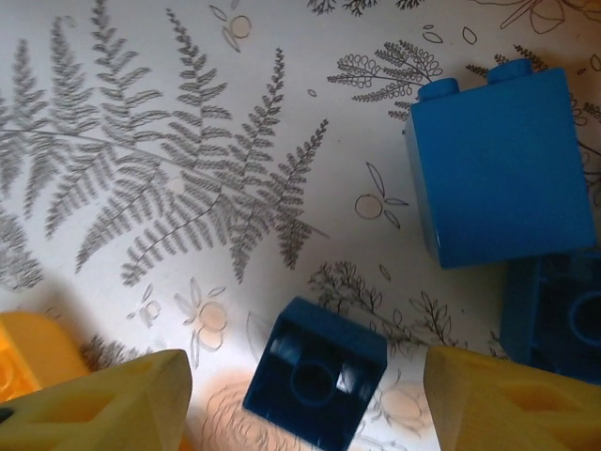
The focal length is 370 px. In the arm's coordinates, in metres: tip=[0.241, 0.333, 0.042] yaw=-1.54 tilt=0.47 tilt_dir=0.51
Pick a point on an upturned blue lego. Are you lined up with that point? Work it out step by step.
Upturned blue lego: pixel (315, 370)
Where the gripper would land: (313, 353)
Offset right in the image: about 0.000 m
Offset up in the image: about -0.006 m
Image right, in the arm's axes = (cos(yaw), sin(yaw)) = (cos(-1.54), sin(-1.54)) = (0.031, -1.000)
Image up, in the arm's axes = (-sin(yaw), cos(yaw)) = (1.000, 0.031)
Move = offset right * image right + offset up * image up = 0.000 * (0.031, -1.000) + (-0.006) * (1.000, 0.031) = (-0.006, 0.000) m
New position = tip + move = (0.241, 0.333) + (-0.006, 0.000) = (0.235, 0.333) m
Distance to move = sqrt((-0.006)^2 + 0.000^2) = 0.006 m
Lined up (within 0.02 m)? 0.006 < 0.02, so yes
